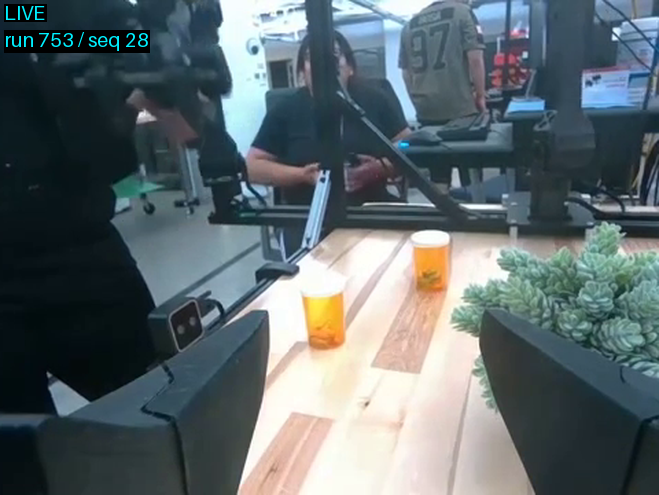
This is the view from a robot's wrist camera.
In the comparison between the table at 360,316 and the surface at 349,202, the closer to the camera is the table at 360,316.
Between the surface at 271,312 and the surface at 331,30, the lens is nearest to the surface at 271,312.
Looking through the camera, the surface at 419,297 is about 53.9 cm away.
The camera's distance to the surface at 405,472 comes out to 30.3 cm.
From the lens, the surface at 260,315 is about 10.2 cm away.
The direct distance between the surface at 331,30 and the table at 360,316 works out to 49.2 cm.
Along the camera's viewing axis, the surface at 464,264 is 62.2 cm out.
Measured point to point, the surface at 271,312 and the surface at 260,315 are 44.2 cm apart.
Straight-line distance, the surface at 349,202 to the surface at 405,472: 61.6 cm.
